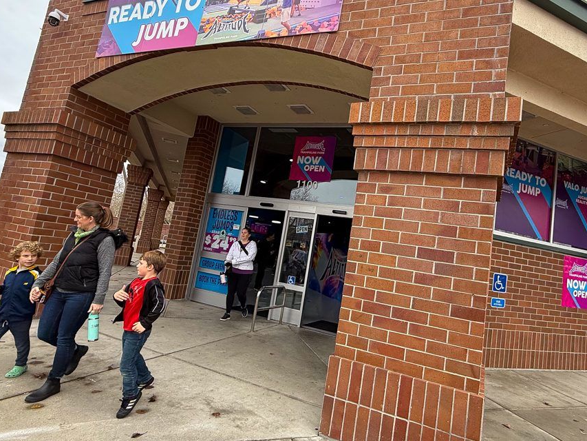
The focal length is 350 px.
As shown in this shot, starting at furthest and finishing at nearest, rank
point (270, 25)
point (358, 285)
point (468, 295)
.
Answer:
point (270, 25), point (358, 285), point (468, 295)

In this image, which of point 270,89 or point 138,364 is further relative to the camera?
point 270,89

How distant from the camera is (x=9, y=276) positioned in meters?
3.37

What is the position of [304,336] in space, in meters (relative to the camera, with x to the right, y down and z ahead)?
(0.20, 1.86, 5.65)

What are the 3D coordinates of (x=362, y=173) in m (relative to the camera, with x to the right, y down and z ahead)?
(0.58, -0.39, 2.83)

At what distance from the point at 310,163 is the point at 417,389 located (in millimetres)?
5095

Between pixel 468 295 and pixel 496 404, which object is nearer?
pixel 468 295

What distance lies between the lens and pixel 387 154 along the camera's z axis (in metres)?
2.68

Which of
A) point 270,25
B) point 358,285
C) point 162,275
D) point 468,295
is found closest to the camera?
point 468,295

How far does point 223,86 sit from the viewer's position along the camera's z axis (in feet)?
16.6

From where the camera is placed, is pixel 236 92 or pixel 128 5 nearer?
pixel 128 5

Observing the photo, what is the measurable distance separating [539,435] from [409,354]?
1820 millimetres

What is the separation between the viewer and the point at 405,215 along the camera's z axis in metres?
2.55

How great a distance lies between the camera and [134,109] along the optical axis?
5725 mm

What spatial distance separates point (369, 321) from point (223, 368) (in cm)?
206

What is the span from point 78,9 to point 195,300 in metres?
5.15

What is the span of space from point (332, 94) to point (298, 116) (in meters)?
1.43

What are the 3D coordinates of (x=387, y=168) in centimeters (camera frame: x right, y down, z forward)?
(74, -40, 266)

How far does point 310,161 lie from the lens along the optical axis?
6.83 m

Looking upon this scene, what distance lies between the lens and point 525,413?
340 cm

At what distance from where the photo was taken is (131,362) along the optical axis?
9.31 ft

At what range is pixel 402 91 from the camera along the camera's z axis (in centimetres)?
273

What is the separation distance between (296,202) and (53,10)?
14.5ft
